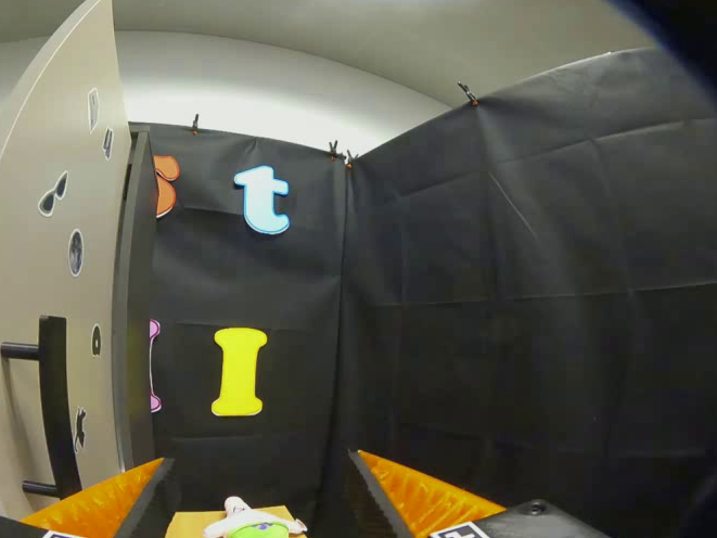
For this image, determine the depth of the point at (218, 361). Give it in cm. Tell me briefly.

Approximately 40.3 centimeters.

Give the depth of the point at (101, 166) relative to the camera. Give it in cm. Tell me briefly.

About 12.4 centimeters from the camera.

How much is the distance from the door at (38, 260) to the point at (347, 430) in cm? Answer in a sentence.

It's about 47.0 centimeters.

